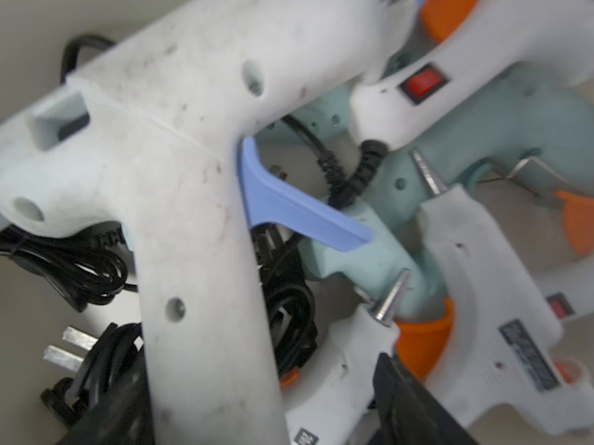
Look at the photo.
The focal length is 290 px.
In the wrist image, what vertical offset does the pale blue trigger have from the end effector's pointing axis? up: 4.8 cm
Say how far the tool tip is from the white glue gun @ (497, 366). 9.8 cm
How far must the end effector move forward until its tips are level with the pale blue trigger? 2.1 cm
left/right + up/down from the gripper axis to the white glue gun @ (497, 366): right: 9.4 cm, down: 2.0 cm
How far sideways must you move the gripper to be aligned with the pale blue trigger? right: 0.2 cm
